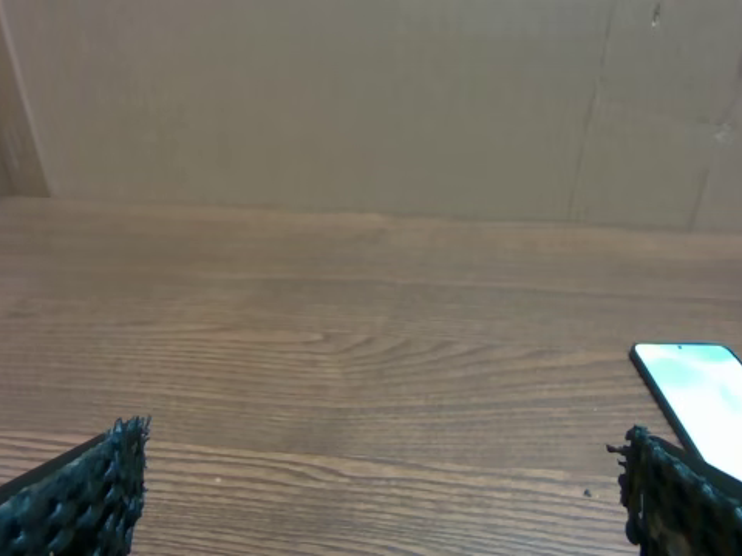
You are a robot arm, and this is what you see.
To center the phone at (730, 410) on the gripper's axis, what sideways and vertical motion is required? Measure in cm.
right by 22.5cm, then down by 15.0cm
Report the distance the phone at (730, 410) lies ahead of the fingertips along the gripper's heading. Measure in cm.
~18.7cm
